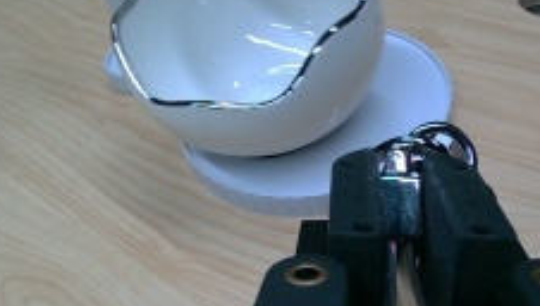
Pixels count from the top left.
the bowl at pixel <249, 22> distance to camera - 33.1 centimeters.
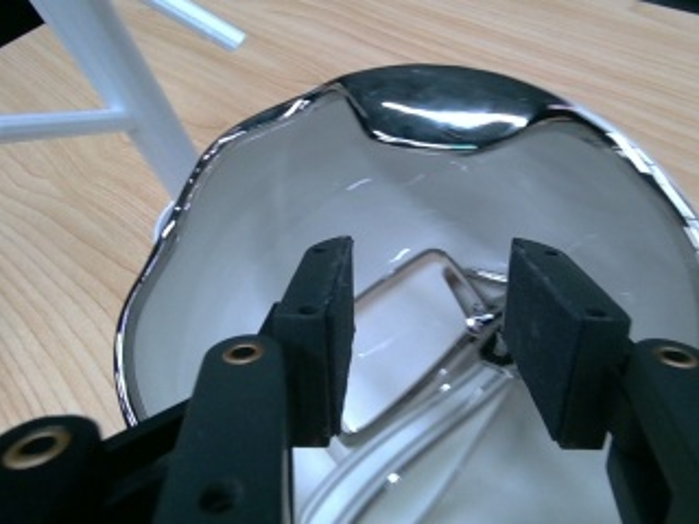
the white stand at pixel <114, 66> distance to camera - 16.0 centimeters.
